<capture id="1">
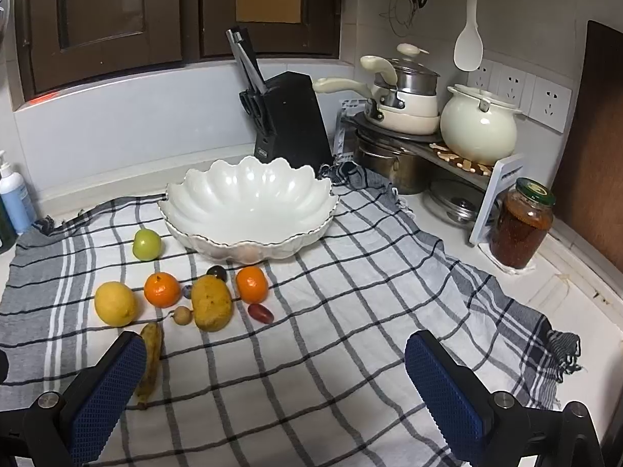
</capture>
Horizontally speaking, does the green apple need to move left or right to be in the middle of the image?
right

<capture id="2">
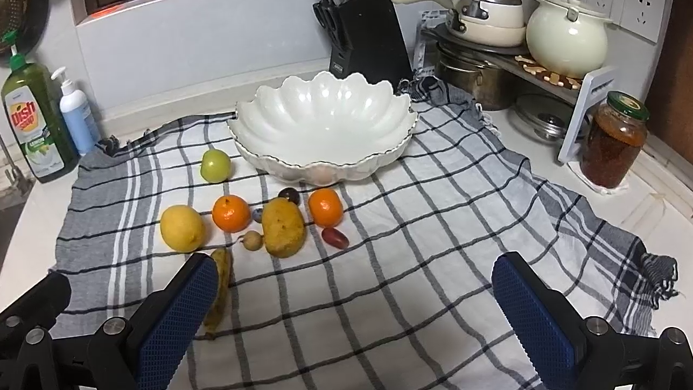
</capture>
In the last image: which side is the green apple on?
left

